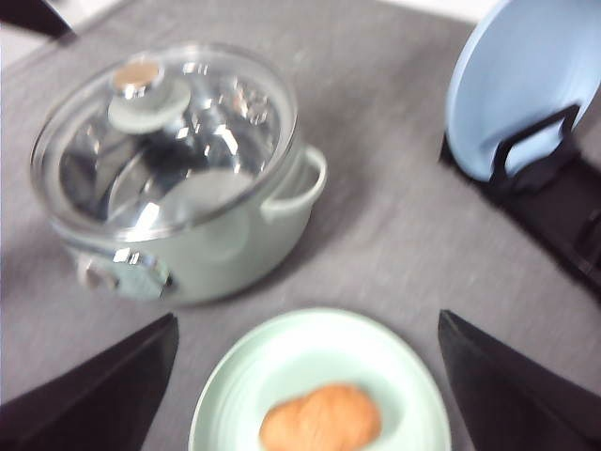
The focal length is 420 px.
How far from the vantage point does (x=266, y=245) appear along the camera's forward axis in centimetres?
38.2

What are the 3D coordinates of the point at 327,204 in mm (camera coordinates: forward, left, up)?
(489, -21, 23)

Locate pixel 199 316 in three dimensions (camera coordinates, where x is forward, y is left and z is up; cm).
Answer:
(42.5, 10.9, -9.2)

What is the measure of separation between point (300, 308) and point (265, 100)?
208 millimetres

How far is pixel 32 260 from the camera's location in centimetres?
48.7

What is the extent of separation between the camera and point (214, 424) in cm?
35.2

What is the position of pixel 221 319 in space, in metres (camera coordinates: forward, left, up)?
(0.420, 0.087, -0.095)

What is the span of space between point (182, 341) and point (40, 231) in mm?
246

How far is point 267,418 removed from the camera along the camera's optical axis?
323mm

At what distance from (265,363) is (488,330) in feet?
0.669

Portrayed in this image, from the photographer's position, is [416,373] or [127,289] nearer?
[416,373]

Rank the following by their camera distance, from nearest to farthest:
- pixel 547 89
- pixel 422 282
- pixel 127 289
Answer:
pixel 127 289
pixel 422 282
pixel 547 89

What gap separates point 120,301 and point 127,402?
1.265 feet

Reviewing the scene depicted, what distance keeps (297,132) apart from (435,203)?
189 millimetres

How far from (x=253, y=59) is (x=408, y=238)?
0.790 ft

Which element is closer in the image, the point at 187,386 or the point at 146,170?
the point at 187,386

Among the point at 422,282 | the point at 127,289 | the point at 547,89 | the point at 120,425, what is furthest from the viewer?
the point at 547,89

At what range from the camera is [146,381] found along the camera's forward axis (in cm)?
10.3

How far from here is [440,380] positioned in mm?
367

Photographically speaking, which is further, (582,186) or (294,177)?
(582,186)

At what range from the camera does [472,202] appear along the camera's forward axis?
0.468 meters

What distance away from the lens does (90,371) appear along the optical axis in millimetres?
89

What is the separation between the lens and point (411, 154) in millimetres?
519
